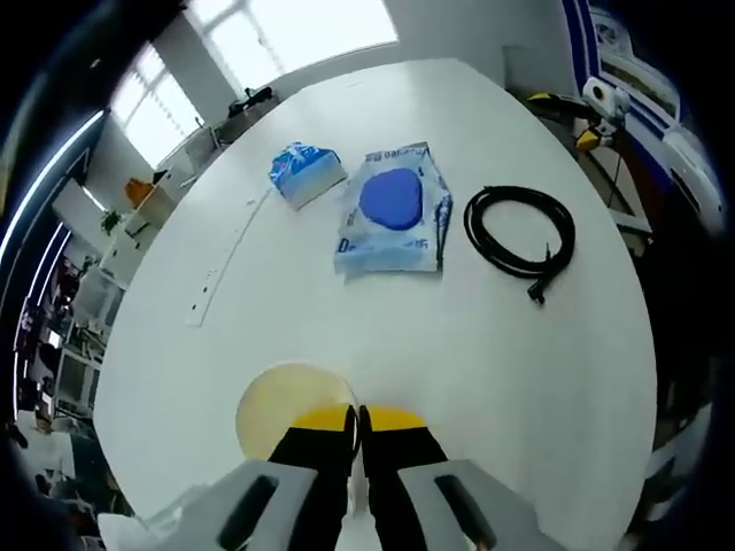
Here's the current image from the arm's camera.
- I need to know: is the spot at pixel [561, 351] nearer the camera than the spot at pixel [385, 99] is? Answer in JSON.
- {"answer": true}
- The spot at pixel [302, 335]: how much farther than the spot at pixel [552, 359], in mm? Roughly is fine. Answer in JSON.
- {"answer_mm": 89}
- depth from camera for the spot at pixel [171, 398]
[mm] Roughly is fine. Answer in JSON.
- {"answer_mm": 254}
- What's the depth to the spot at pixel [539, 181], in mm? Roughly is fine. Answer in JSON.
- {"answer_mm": 244}
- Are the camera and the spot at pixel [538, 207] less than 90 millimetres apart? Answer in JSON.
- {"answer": false}
